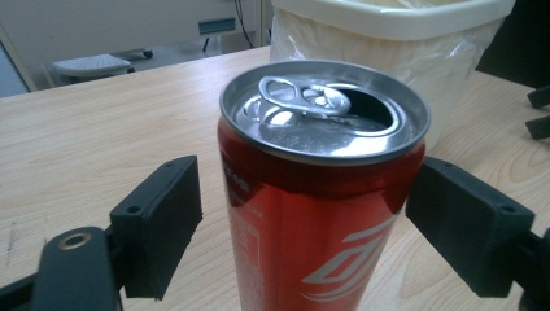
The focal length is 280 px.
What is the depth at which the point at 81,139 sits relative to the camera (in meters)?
0.32

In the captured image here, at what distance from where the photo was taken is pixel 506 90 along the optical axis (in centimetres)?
44.7

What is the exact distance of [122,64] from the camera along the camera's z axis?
1.83 meters

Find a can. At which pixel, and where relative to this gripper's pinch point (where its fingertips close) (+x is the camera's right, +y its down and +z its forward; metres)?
(391, 20), offset (0.060, -0.090, 0.056)

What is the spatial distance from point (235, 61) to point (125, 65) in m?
1.66

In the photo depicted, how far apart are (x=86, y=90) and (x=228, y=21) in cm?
128.9

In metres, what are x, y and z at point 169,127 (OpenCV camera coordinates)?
(-0.129, -0.034, 0.341)

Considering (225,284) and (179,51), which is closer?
(225,284)

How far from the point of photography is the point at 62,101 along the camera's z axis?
38.4 centimetres

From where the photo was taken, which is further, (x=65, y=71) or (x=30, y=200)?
(x=65, y=71)

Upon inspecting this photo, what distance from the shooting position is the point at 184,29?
4.712 ft

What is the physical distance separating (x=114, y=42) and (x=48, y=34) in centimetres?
24.3

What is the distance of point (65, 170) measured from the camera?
278 mm

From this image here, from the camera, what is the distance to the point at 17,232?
0.22 metres

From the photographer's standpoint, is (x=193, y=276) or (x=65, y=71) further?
(x=65, y=71)

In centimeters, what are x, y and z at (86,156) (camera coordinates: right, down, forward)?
(-20.0, 0.0, 29.5)

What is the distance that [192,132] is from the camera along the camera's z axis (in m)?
0.33

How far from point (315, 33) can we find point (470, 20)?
4.16 inches
